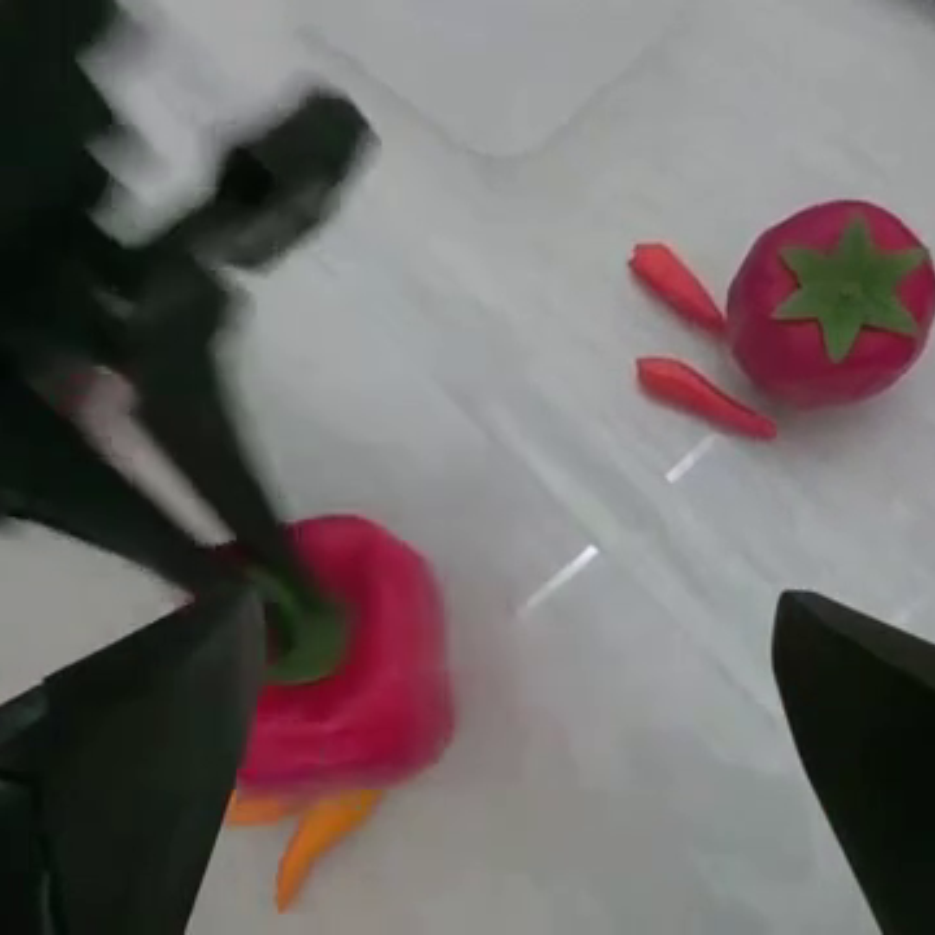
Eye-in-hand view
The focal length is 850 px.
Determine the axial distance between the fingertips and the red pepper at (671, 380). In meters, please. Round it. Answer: 0.22 meters along the approach axis.
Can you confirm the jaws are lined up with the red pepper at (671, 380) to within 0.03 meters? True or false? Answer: False.
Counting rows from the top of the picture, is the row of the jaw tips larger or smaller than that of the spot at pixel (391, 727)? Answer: The row number is smaller for the jaw tips.
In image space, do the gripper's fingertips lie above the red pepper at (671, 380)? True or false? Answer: False.
